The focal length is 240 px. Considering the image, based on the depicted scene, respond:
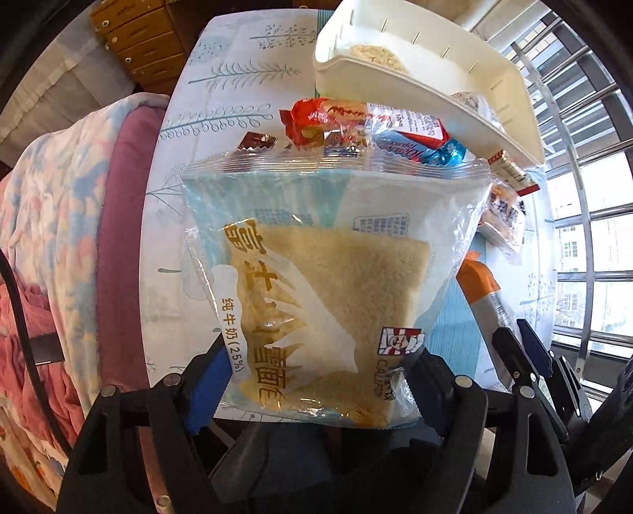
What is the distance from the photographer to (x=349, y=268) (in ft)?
0.27

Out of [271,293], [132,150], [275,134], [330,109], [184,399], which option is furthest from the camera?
[132,150]

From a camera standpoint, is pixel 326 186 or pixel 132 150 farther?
pixel 132 150

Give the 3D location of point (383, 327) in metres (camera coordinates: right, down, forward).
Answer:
(0.025, 0.021, 0.084)

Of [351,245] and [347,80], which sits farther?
[347,80]

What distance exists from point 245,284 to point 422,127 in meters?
0.23

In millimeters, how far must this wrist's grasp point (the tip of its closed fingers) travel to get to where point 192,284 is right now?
171

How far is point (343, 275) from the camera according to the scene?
0.272 feet

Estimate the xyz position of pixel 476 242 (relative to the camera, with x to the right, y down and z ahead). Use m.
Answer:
(0.211, -0.034, 0.267)

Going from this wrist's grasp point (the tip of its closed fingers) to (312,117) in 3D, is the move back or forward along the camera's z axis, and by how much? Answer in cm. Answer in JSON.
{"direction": "forward", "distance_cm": 6.1}

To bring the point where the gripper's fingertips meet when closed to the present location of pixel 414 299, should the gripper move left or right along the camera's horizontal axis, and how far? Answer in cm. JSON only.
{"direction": "right", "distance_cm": 3.5}

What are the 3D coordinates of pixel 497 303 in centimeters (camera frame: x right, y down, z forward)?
(14.4, 2.7, 15.1)

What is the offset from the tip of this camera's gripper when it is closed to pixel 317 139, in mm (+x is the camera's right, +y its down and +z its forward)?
(3, -157, 77)

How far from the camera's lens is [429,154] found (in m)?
0.23

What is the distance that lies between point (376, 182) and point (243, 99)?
0.28 m

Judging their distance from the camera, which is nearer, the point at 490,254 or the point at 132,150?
the point at 490,254

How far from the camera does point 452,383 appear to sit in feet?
0.23

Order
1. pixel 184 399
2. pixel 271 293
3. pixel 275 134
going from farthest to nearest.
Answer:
1. pixel 275 134
2. pixel 271 293
3. pixel 184 399

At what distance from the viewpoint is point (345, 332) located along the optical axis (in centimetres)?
8.6

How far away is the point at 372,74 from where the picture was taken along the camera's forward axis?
7.28 inches

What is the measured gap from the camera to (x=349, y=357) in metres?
0.09

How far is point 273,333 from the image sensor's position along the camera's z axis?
0.09 m

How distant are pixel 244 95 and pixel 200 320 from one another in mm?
281

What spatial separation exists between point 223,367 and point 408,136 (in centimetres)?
24.0

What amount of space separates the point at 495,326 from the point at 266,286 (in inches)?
6.79

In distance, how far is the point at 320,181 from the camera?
0.256 feet

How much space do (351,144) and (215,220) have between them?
15.2 cm
